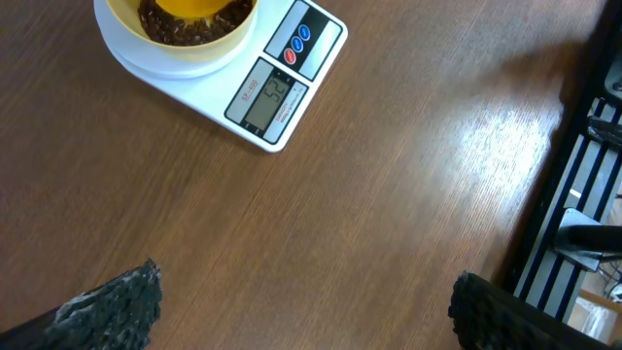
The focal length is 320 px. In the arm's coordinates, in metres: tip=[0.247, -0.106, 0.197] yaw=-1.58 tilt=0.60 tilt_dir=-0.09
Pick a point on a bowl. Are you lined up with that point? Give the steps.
Bowl: at (204, 52)
Going straight down, the gripper lands at: (297, 242)
Gap right in the image ~ -0.077 m
Gap up in the image ~ 0.149 m
Image right, in the arm's axes = (cos(yaw), sin(yaw)) = (cos(-1.58), sin(-1.58)) = (-0.009, -1.000)
Image up, in the arm's axes = (-sin(yaw), cos(yaw)) = (1.000, -0.009)
Move = gap right * image right + gap up * image up = -0.077 * (-0.009, -1.000) + 0.149 * (1.000, -0.009) = (0.150, 0.076) m
New position = tip + move = (0.247, -0.106) + (0.150, 0.076) = (0.397, -0.030) m
Distance to move = sqrt(0.150**2 + 0.076**2) = 0.168 m
Lined up (within 0.02 m)? 0.168 >= 0.02, so no
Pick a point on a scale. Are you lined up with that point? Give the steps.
Scale: at (251, 90)
Going straight down, the gripper lands at: (297, 242)
Gap right in the image ~ -0.046 m
Gap up in the image ~ 0.141 m
Image right, in the arm's axes = (cos(yaw), sin(yaw)) = (cos(-1.58), sin(-1.58)) = (-0.009, -1.000)
Image up, in the arm's axes = (-sin(yaw), cos(yaw)) = (1.000, -0.009)
Move = gap right * image right + gap up * image up = -0.046 * (-0.009, -1.000) + 0.141 * (1.000, -0.009) = (0.141, 0.045) m
New position = tip + move = (0.247, -0.106) + (0.141, 0.045) = (0.388, -0.061) m
Distance to move = sqrt(0.141**2 + 0.045**2) = 0.148 m
Lined up (within 0.02 m)? 0.148 >= 0.02, so no
